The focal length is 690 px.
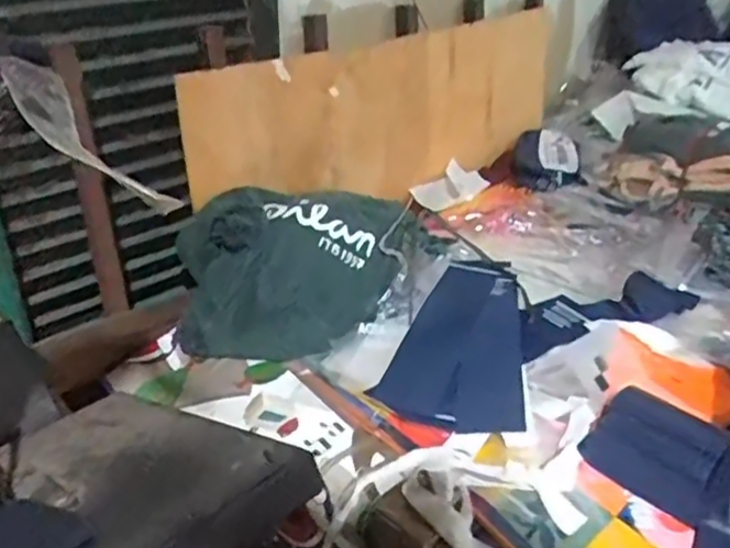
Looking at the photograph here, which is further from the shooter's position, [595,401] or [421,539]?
[595,401]

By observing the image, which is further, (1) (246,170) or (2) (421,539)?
(1) (246,170)

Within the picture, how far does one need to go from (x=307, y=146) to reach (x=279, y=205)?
0.247 meters

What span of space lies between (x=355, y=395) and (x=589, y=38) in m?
1.568

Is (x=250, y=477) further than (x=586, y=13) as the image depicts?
No

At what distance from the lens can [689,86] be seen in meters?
1.709

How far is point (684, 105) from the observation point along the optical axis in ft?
5.870

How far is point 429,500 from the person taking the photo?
0.869 meters

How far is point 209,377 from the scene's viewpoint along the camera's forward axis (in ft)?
3.636

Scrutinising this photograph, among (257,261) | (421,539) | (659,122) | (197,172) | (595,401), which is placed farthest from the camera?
(659,122)

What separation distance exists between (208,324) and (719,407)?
31.99 inches

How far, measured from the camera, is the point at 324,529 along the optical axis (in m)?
0.912

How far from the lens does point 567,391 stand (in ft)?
3.374

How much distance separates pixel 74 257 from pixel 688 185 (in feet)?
3.999

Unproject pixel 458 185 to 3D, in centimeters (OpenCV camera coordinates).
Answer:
(22.7, -21.5, 166.4)

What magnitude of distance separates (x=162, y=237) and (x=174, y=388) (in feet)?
1.062

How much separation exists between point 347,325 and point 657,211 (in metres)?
0.763

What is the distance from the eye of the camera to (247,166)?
126.7cm

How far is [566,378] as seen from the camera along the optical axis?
1.035 metres

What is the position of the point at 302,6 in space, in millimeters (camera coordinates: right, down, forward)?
(-122, -528, 1358)

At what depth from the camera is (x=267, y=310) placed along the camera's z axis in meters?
1.135

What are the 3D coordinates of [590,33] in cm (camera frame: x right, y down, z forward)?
(68.0, -72.5, 208.0)

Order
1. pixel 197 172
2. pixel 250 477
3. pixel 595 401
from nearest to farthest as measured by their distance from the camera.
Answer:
pixel 250 477, pixel 595 401, pixel 197 172
